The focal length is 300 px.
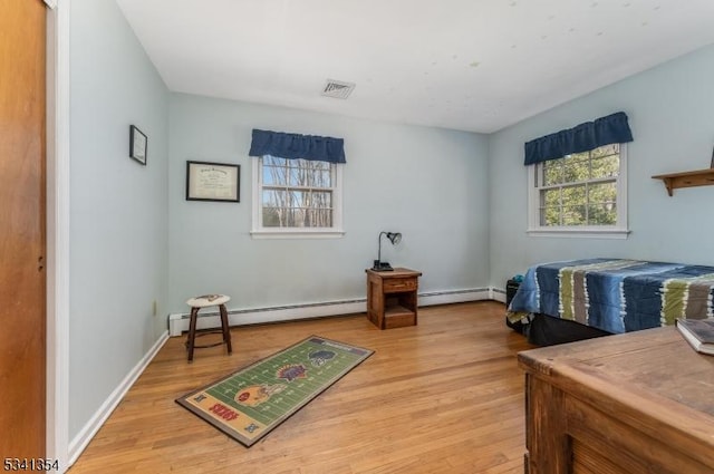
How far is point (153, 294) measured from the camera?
8.48ft

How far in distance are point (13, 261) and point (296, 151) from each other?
8.68ft

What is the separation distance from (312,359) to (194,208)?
6.55 feet

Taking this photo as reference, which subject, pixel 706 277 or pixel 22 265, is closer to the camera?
pixel 22 265

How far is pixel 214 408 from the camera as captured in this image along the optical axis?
5.82 ft

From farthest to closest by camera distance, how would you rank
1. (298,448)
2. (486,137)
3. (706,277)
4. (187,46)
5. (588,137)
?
(486,137) > (588,137) > (187,46) > (706,277) > (298,448)

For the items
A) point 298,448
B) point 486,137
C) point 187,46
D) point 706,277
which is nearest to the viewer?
point 298,448

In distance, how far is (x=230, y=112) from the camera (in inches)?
129

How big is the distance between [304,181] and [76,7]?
2.34m

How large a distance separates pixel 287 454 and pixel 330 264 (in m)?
2.36

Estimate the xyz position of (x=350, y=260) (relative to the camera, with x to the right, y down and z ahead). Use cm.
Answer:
(-8, 29, 379)

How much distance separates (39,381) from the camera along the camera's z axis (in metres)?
1.23

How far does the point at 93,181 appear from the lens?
158 centimetres

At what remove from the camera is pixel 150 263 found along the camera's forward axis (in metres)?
2.50

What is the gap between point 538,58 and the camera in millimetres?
2533

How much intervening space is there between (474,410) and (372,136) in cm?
315

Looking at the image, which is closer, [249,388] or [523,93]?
[249,388]

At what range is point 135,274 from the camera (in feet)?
7.14

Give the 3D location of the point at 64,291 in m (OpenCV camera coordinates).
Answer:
(-1.26, 0.24, 1.31)

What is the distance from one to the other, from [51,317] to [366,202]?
9.94ft

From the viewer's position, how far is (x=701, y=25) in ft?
6.97

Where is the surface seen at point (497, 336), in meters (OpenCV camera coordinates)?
(1.38, 0.98, 3.00)

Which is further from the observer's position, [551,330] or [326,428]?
[551,330]
